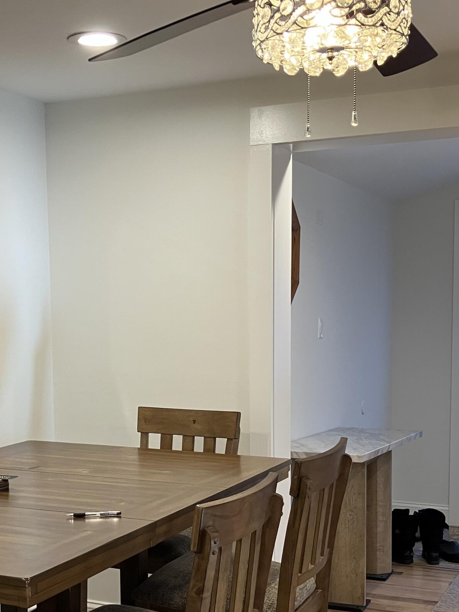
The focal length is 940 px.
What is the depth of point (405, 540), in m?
5.473
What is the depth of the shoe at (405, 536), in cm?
554.3
